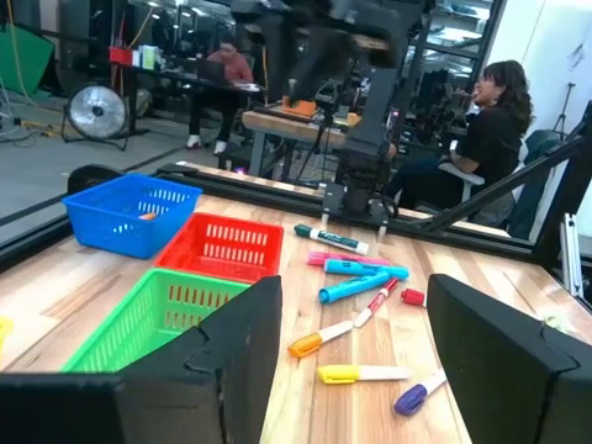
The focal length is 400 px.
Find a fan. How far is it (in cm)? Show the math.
Position in the image: (95, 109)
Edge pixels: (64, 110), (127, 120)
Size in the image = sqrt((127 - 64)**2 + (120 - 110)**2) = 64 px
True size ~ 54.3 cm
Distance from the camera = focal length * true size / size in the image = 400 * 54.3 / 64 = 339.4 cm
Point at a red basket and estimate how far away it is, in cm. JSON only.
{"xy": [222, 247], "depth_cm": 51.0}
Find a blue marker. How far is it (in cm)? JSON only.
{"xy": [332, 294], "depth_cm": 46.7}
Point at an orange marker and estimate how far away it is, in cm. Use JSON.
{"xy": [307, 344], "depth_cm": 37.9}
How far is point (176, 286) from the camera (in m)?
0.353
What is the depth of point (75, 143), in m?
3.778
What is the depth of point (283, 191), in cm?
78.5
